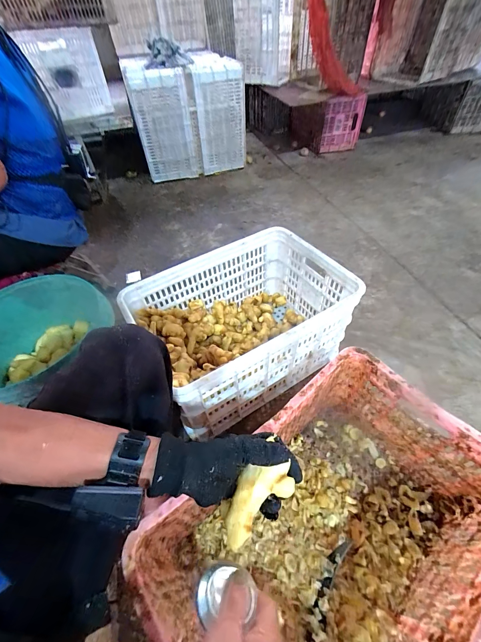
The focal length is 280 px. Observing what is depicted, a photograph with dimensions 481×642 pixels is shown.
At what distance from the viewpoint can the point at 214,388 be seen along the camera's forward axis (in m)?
0.584

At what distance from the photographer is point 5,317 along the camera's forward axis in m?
0.646

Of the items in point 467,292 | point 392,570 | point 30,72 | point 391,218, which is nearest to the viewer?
point 392,570

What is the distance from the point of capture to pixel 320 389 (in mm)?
546

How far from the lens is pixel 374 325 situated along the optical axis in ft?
3.051

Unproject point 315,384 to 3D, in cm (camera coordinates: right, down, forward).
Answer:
(13.9, 11.9, 52.2)

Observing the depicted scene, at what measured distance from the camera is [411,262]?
111.3 centimetres

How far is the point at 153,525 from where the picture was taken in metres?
0.397

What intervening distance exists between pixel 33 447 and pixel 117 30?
2399 mm

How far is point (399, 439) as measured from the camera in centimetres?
59.3

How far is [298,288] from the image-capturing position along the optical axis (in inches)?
35.84

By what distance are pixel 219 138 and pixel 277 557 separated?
193.1cm

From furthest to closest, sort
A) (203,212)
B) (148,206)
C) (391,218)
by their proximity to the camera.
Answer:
(148,206) → (203,212) → (391,218)

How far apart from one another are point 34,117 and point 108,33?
5.302 ft

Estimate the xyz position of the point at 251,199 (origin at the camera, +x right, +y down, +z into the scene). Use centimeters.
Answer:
(6.1, -65.7, 151.0)

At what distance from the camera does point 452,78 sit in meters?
1.668

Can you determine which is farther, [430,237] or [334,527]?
[430,237]

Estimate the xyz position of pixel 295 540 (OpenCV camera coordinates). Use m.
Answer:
(0.104, 0.419, 0.534)

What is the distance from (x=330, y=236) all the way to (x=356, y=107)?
1031mm

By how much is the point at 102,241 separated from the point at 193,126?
0.840 metres

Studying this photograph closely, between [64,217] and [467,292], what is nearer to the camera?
[64,217]

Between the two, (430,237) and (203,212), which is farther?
(203,212)

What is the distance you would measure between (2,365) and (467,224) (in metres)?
1.727
